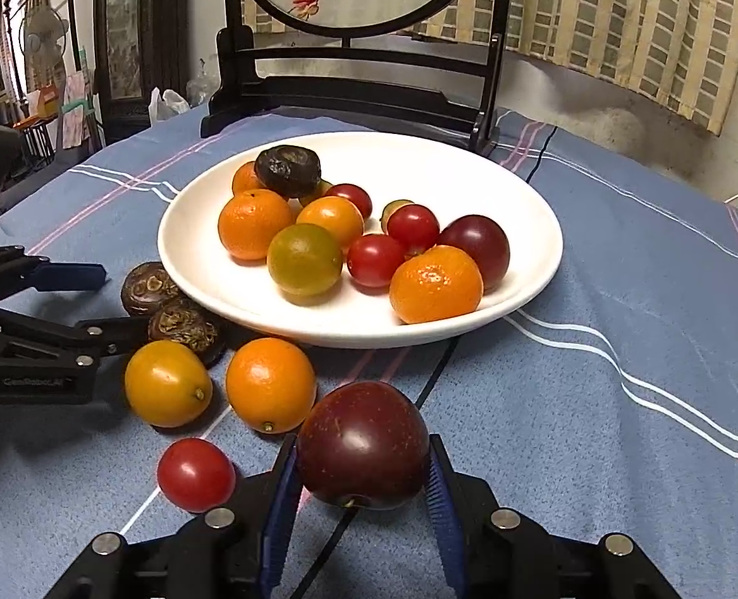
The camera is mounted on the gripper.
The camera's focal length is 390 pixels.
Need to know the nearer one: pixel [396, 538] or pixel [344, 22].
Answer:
Pixel [396, 538].
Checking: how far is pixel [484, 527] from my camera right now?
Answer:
About 69 millimetres.
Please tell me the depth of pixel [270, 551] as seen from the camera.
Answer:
About 65 millimetres.
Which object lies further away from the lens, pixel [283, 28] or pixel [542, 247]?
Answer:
Pixel [283, 28].
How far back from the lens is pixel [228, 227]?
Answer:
About 214 millimetres.
